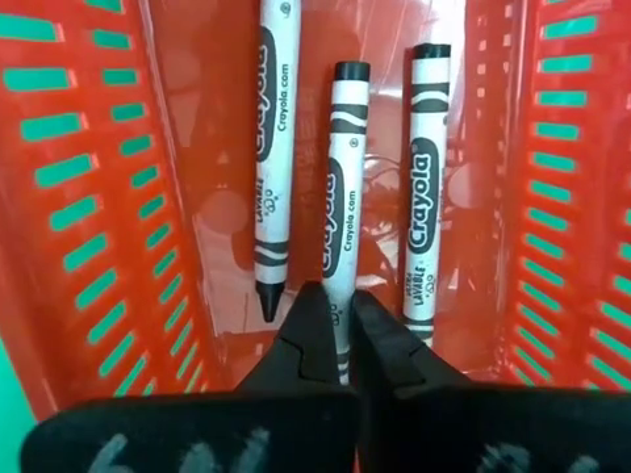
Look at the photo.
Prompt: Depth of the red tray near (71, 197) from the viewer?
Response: ~7.2 centimeters.

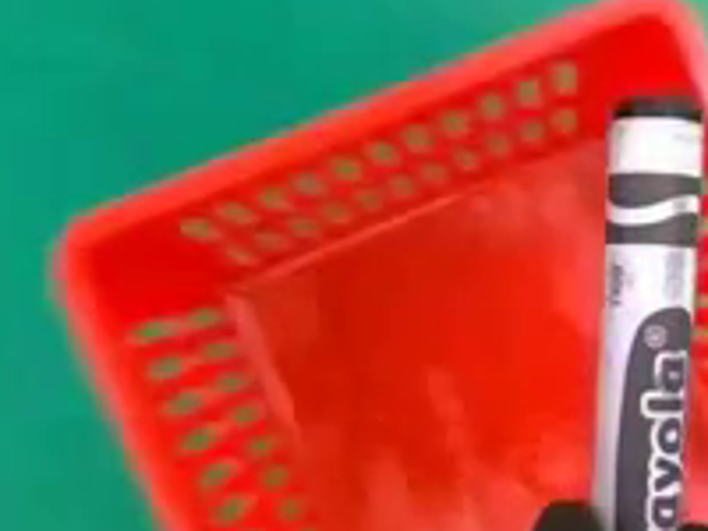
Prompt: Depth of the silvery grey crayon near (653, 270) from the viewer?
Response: ~9.6 centimeters.

